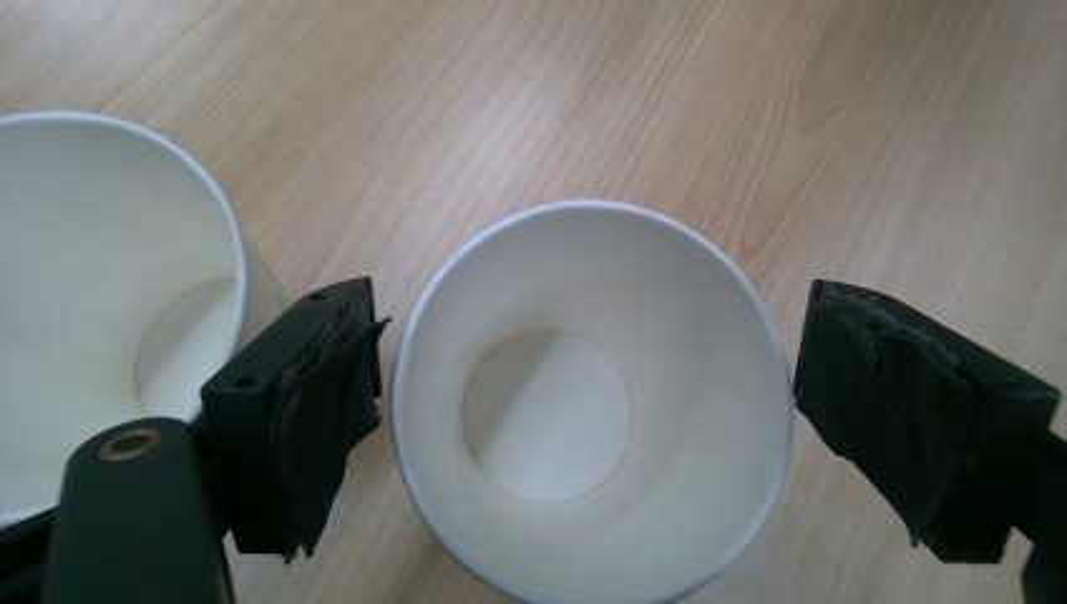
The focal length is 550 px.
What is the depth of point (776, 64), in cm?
21.4
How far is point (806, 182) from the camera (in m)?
0.202
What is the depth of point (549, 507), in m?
0.149
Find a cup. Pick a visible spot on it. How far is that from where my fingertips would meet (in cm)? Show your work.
Where the fingertips would meet: at (582, 312), depth ≈ 11.2 cm
Cup: at (595, 398), depth ≈ 16.8 cm
Forward = object depth − fingertip depth = 16.8 − 11.2 = 5.6 cm
Right of the fingertips ≈ 0.9 cm
Down from the fingertips ≈ 2.8 cm
Straight-line distance = √(forward² + right² + down²) = √(5.6² + 0.9² + 2.8²) = 6.3 cm
